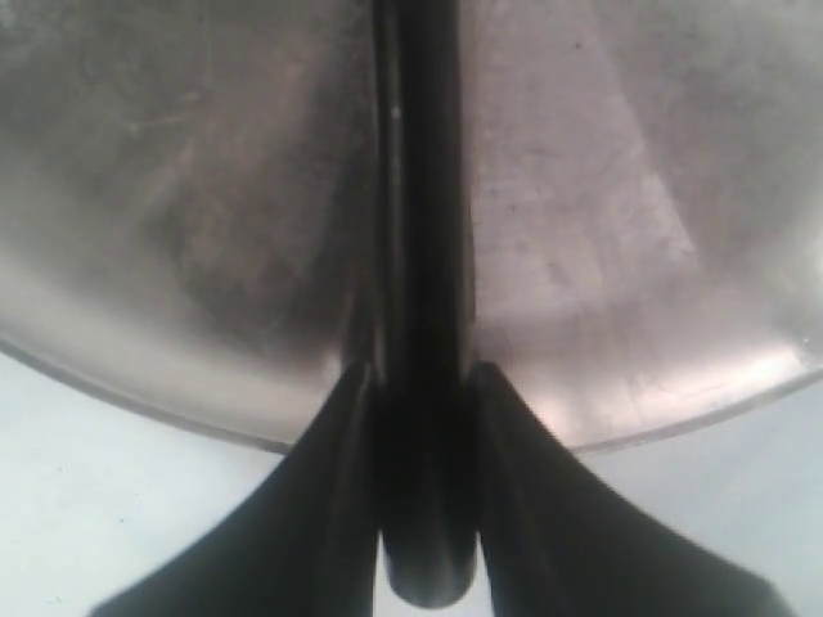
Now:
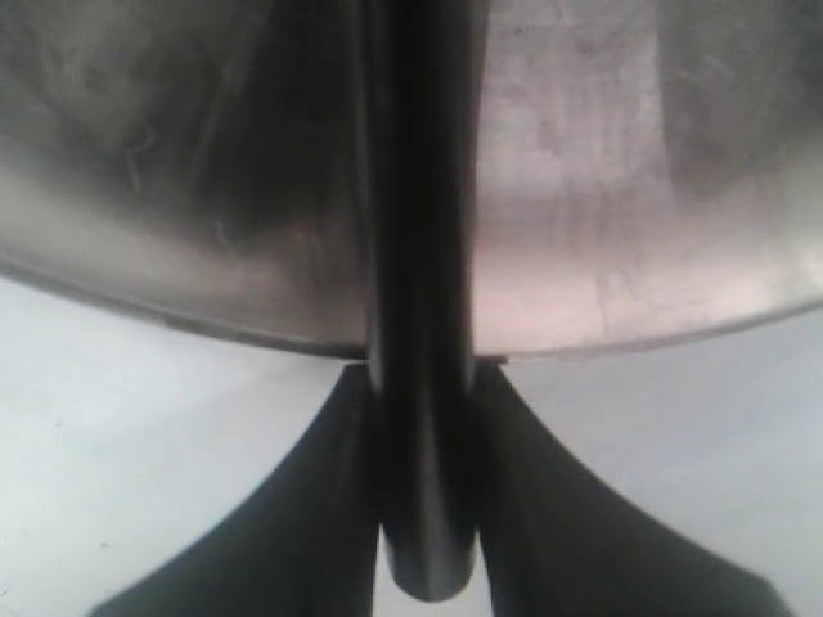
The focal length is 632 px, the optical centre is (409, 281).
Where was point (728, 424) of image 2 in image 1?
[730, 514]
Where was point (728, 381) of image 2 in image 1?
[715, 467]
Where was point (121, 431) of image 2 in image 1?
[174, 536]
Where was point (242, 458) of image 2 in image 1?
hidden
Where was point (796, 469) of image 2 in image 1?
[818, 563]
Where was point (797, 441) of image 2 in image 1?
[808, 531]
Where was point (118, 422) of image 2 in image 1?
[172, 527]
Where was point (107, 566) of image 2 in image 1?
out of view
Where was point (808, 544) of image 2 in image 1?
out of view
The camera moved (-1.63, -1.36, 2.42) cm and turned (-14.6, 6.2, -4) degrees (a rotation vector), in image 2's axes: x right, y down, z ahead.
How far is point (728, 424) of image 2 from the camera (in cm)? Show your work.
In image 1: (730, 514)
Lens distortion: small
Without the rotation = (730, 514) rotated by (14.6, -6.2, 4) degrees = (622, 354)
Parallax in x = 622 − 728 = -106 px
Pixels from centre = 622 − 409 = 213 px
Depth = (focal length × move right − pixels from centre × move ahead) / parallax = (632 × (-1.63) − 213 × 2.42) / (-106) = (-1030.16 − 515.46) / (-106) = -1545.62 / (-106) = 14.6 cm
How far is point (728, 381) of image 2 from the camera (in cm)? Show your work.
In image 1: (715, 467)
Lens distortion: small
Without the rotation = (715, 467) rotated by (14.6, -6.2, 4) degrees = (616, 313)
Parallax in x = 616 − 728 = -112 px
Pixels from centre = 616 − 409 = 207 px
Depth = (focal length × move right − pixels from centre × move ahead) / parallax = (632 × (-1.63) − 207 × 2.42) / (-112) = (-1030.16 − 500.94) / (-112) = -1531.1 / (-112) = 13.7 cm
